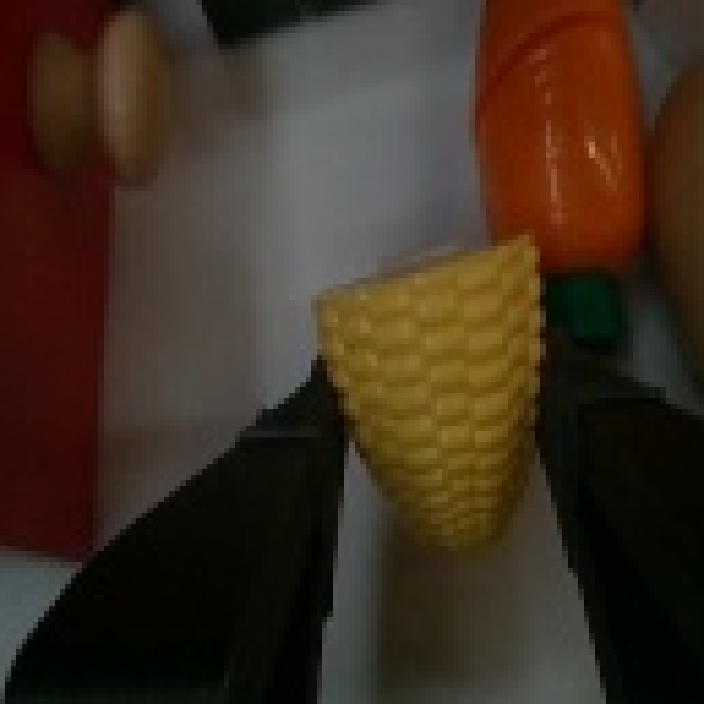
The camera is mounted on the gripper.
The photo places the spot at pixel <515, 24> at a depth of 162 mm.
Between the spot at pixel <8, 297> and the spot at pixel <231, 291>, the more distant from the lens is the spot at pixel <231, 291>.
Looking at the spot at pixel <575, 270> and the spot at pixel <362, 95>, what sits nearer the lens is the spot at pixel <575, 270>.
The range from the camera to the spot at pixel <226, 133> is 194 mm.
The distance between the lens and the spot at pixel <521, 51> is 159 mm.
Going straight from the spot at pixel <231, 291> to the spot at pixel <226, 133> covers 28 mm.
